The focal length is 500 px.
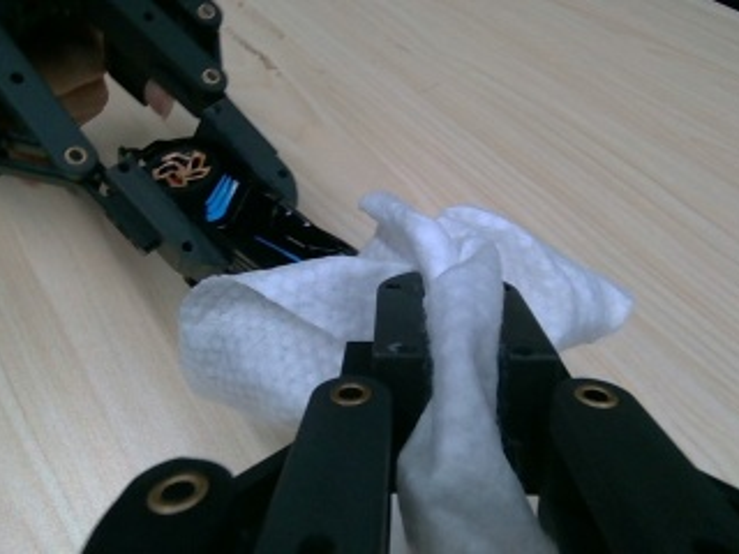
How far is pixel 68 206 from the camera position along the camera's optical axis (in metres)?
0.230

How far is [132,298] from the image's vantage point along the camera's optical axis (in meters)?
0.201

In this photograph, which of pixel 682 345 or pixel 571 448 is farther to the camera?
pixel 682 345

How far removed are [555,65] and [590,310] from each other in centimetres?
26.2

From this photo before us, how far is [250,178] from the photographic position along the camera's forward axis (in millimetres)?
154

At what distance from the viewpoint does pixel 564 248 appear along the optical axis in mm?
224

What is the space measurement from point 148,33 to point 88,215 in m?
0.104

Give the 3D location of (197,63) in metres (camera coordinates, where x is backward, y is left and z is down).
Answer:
(-0.157, 0.053, -0.066)

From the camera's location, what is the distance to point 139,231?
0.146 m

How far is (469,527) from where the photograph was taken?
65 millimetres

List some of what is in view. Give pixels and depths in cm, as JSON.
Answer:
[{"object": "crumpled white wipe", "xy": [285, 322], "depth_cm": 10.1}]

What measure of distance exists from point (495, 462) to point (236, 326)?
0.056m

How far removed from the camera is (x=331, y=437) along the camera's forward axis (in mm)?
61

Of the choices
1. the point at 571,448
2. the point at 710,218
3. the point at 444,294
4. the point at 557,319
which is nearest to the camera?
the point at 571,448

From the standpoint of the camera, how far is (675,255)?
0.223m

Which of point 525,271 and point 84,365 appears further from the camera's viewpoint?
point 84,365

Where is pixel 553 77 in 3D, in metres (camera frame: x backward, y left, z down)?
(-0.311, -0.116, -0.126)

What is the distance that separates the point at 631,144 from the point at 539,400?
24.9 cm
